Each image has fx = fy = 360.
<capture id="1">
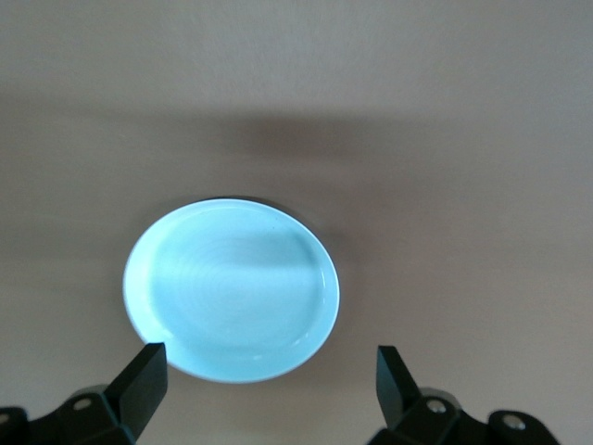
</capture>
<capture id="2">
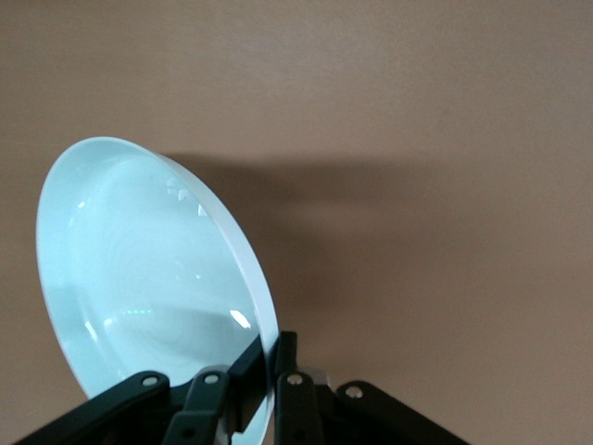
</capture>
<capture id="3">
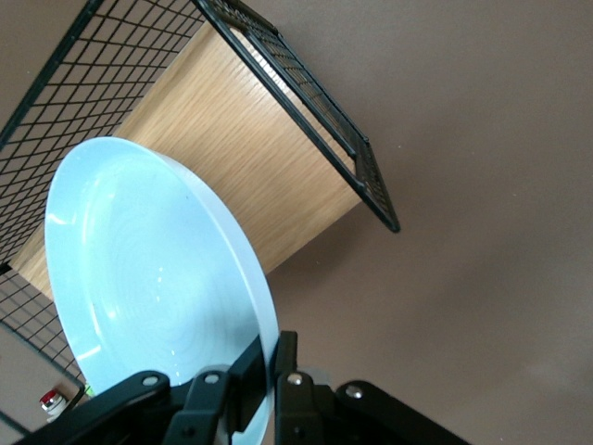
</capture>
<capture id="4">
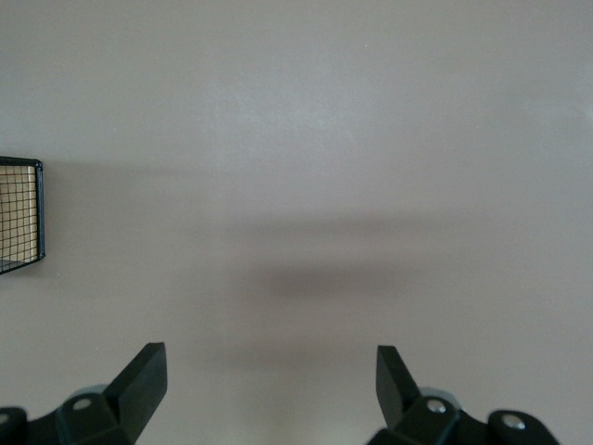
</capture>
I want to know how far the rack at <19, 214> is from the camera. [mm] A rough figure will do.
535 millimeters

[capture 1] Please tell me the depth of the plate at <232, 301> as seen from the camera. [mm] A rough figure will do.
328 millimeters

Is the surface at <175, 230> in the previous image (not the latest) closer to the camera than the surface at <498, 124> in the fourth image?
Yep

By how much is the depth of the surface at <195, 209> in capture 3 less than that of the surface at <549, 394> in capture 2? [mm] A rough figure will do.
140 millimeters

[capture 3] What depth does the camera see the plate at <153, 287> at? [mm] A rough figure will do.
207 millimeters

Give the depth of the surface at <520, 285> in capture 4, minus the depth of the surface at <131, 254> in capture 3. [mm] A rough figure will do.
351 millimeters

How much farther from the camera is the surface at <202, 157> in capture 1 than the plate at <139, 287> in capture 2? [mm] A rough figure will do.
77 millimeters

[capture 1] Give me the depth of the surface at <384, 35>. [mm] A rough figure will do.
253 millimeters

